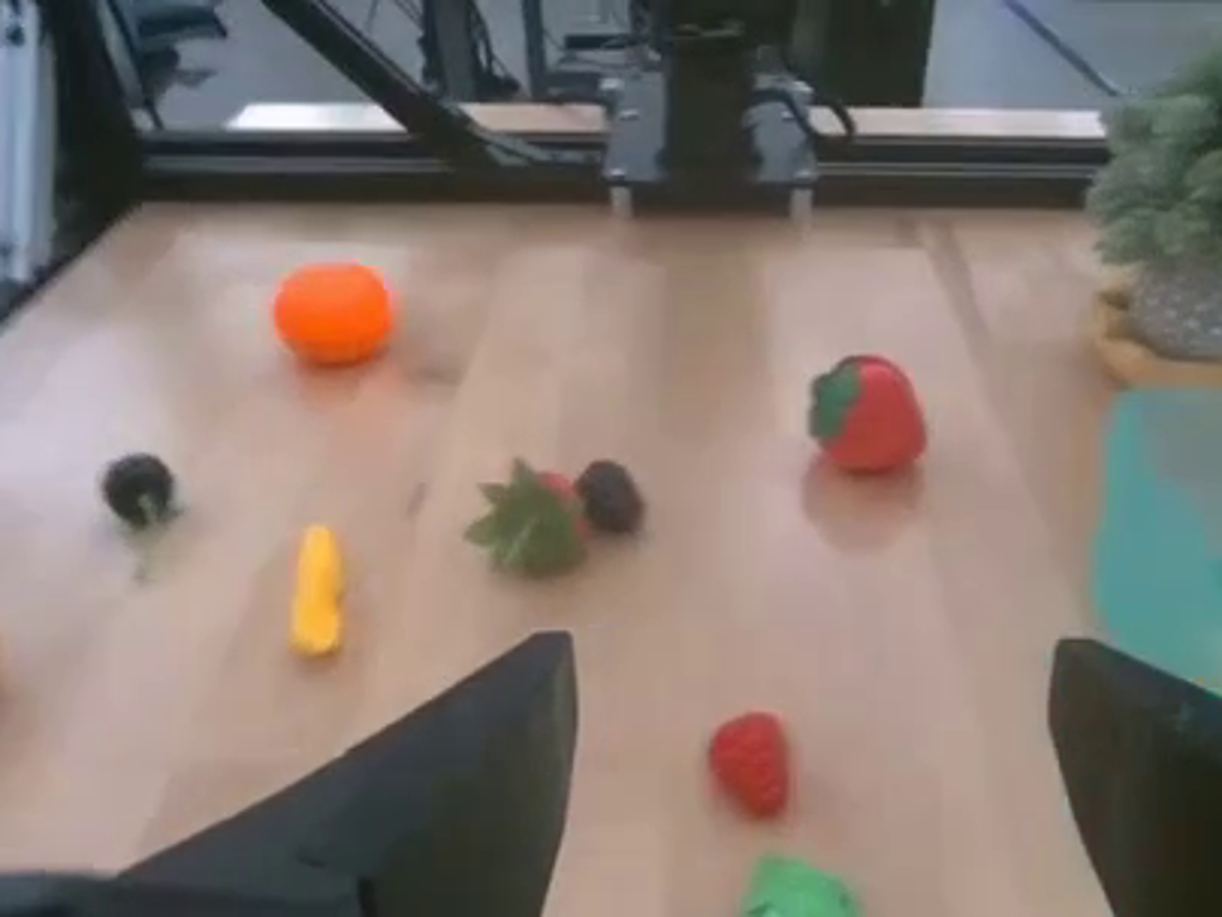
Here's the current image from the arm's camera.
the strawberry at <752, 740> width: 2.2 centimeters
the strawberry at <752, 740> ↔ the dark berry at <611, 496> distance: 12.1 centimeters
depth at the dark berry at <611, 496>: 35.4 centimeters
